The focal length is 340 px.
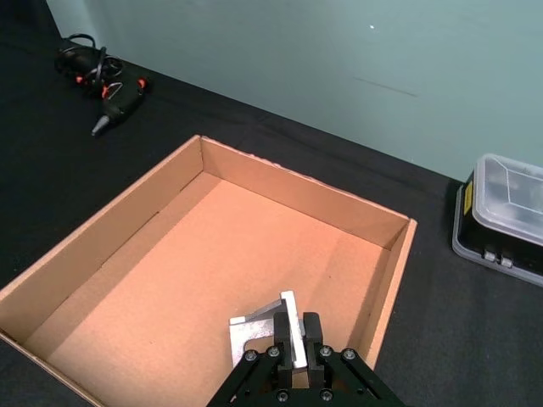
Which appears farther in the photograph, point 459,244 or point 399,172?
point 399,172

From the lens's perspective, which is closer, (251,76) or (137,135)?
(137,135)

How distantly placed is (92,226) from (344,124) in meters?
0.568

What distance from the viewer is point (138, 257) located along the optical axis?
0.253 metres

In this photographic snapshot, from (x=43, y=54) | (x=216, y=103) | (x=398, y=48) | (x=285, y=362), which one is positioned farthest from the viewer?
(x=398, y=48)

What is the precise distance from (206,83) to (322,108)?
1.008 ft

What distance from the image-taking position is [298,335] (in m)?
0.145

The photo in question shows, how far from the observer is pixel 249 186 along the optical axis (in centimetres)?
31.0

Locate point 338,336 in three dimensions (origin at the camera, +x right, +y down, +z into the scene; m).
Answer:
(0.046, 0.088, 0.223)

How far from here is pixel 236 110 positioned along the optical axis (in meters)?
0.409

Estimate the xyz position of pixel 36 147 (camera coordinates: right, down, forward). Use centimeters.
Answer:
(-23.8, -5.7, 33.6)

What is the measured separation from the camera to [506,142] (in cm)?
55.2

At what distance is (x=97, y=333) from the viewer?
8.34 inches

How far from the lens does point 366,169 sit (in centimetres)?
35.1

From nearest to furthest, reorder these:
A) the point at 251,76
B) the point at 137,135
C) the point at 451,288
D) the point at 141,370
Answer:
1. the point at 141,370
2. the point at 451,288
3. the point at 137,135
4. the point at 251,76

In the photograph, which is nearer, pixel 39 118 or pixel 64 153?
pixel 64 153

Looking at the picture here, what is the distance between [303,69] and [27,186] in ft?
1.711

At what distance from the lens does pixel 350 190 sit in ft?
1.075

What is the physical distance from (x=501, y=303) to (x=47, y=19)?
0.974 metres

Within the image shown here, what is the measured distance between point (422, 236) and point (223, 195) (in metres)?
0.181

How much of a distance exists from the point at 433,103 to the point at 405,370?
1.635ft

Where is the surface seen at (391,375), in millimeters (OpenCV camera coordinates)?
(76, 108, 210)

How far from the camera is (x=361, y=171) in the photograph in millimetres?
348
